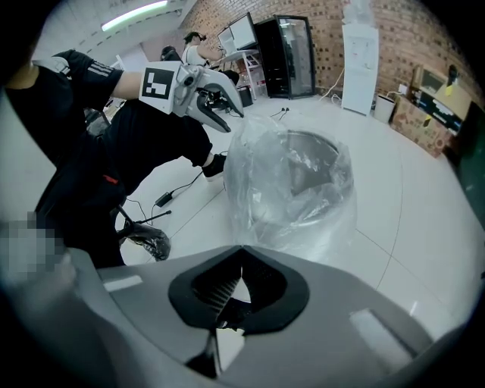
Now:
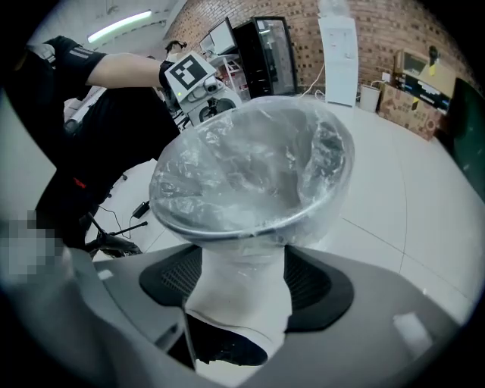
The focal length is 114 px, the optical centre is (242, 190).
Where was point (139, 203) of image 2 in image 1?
[162, 193]
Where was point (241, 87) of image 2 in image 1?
[258, 83]
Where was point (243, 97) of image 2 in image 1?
[260, 93]
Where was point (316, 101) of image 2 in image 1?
[331, 106]
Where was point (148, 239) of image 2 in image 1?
[172, 227]
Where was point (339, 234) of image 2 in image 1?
[339, 232]
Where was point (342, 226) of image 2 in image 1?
[342, 226]
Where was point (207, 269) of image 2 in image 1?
hidden
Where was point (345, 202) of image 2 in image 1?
[348, 208]
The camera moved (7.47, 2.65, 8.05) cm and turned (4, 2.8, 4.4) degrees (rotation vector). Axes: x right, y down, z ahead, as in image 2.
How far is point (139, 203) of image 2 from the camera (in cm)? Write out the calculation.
Match in image 1: (162, 193)
Lens distortion: too large to triangulate
Estimated depth ≈ 66.7 cm
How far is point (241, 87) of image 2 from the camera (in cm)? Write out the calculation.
Match in image 1: (258, 83)
Lens distortion: too large to triangulate
Estimated depth ≈ 148.5 cm
